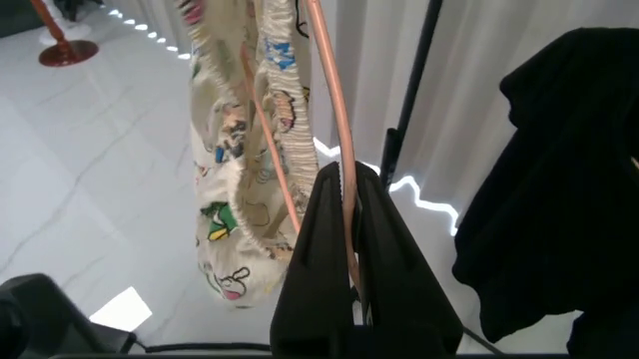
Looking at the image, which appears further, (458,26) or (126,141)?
(126,141)

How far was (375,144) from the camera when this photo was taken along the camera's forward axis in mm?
1532

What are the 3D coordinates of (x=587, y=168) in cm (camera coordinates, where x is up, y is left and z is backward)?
(2.2, -42.5, -49.6)

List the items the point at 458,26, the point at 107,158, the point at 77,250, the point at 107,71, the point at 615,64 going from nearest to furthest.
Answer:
the point at 615,64 → the point at 458,26 → the point at 77,250 → the point at 107,158 → the point at 107,71

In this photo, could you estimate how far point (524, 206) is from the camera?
62.6 centimetres

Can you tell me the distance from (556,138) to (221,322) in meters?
1.12

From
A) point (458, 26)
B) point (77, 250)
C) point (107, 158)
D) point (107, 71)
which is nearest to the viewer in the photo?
point (458, 26)

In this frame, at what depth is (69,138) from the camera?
170.9 centimetres

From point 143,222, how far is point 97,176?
402 mm

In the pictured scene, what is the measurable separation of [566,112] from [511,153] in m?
0.13

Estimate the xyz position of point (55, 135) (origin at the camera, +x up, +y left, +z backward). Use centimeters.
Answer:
(25.2, 140.6, -171.5)

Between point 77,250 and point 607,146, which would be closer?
point 607,146

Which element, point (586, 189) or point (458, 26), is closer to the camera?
point (586, 189)

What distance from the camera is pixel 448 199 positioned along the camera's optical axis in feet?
4.63

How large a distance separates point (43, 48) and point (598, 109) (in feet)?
10.26

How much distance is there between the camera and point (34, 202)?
143.1cm

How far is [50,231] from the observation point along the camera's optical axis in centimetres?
134.5

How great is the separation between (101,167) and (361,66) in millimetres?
1345

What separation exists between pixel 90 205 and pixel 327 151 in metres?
1.15

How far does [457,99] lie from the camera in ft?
3.71

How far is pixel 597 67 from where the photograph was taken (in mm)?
477

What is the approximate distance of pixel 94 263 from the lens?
126.6 centimetres

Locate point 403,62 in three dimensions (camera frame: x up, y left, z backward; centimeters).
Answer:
(44.0, -32.2, -118.0)
